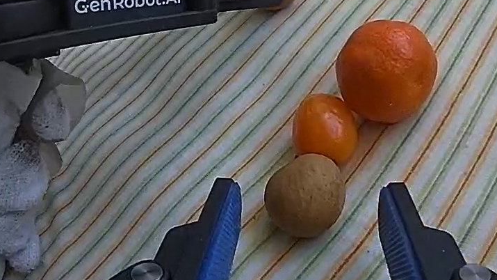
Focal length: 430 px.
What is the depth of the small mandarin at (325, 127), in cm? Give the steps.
True size ≈ 2.3 cm
Endpoints: (293, 119), (358, 136)
Apparent size = √((358 - 293)² + (136 - 119)²) = 67 px
Depth = focal length · true size / apparent size = 430 · 2.3 / 67 = 14.8 cm
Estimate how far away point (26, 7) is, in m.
0.088
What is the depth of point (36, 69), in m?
0.120
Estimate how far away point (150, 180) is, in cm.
16.1
